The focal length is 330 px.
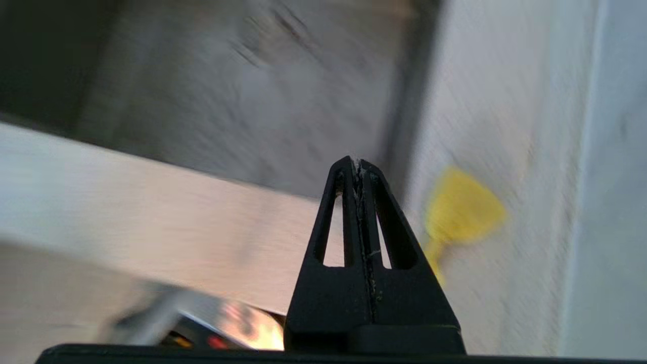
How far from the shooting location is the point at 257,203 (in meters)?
0.287

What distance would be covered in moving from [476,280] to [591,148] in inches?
5.24

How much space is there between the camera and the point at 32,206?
29.2 cm

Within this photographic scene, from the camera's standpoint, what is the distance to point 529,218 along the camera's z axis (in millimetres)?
263

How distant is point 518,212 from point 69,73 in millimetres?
624

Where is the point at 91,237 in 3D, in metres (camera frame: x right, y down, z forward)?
(-0.207, 0.047, 0.286)

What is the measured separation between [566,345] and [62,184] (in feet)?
1.390

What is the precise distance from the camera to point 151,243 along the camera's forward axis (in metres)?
0.284

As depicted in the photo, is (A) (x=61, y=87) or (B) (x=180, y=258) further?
(A) (x=61, y=87)

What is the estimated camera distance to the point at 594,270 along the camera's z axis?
212 millimetres

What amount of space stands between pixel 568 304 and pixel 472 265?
0.068 m

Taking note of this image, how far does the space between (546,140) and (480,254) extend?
112mm

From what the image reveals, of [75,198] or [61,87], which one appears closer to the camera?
[75,198]

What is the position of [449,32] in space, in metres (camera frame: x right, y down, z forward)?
(0.117, -0.143, 0.304)

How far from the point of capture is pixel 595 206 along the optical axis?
0.225 metres

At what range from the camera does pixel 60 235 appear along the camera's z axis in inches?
11.32

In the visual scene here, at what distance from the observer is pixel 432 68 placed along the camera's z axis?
30.2cm

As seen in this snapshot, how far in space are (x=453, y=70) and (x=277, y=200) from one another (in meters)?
0.200

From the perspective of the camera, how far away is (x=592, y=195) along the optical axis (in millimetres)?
230

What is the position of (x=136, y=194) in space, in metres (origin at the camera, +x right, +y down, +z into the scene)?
(-0.169, 0.009, 0.291)
